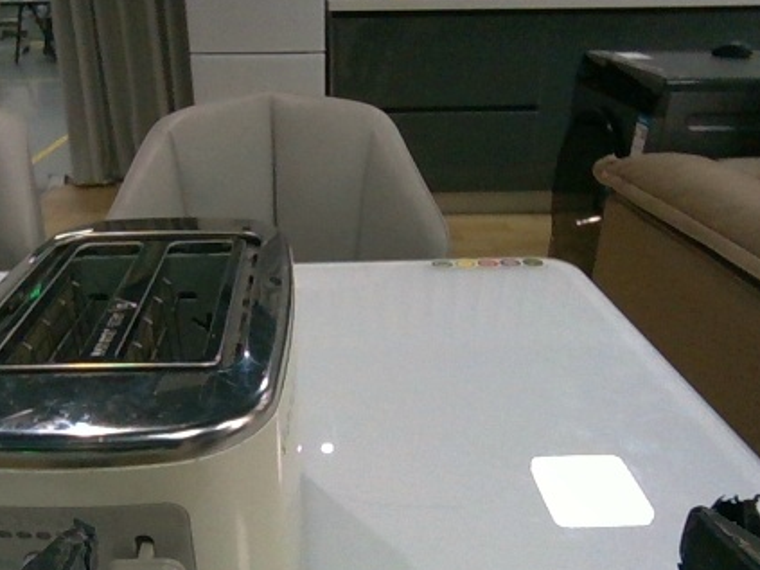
What's the approach-axis offset to the toaster from the fingertips?
Answer: 0.127 m ahead.
Gripper pointing at the toaster with under 0.05 m of offset from its axis? Write 1 for yes and 0 for no.
Answer: 0
